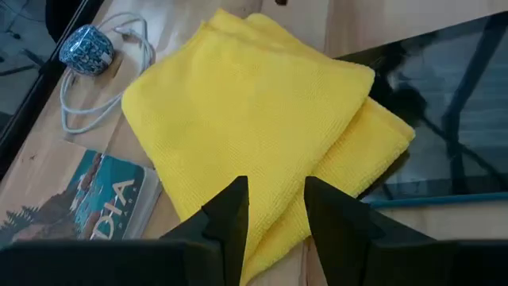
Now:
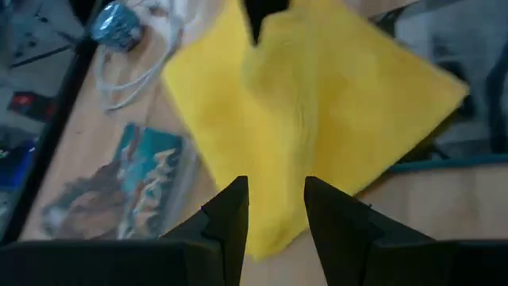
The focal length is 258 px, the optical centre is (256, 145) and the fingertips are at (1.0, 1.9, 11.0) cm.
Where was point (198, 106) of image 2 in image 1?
[160, 131]
